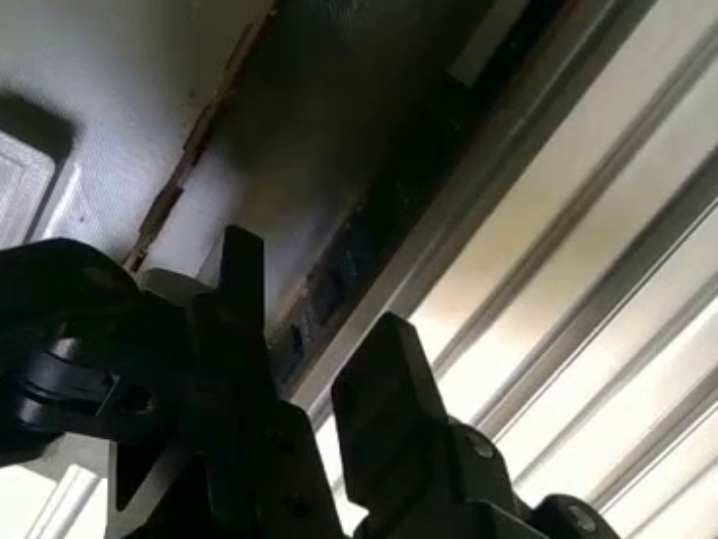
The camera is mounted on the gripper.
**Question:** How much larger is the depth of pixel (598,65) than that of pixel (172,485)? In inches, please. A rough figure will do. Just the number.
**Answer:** 3

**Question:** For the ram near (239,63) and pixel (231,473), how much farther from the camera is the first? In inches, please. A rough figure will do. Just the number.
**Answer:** 2

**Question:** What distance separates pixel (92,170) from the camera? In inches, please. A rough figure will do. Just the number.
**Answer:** 6

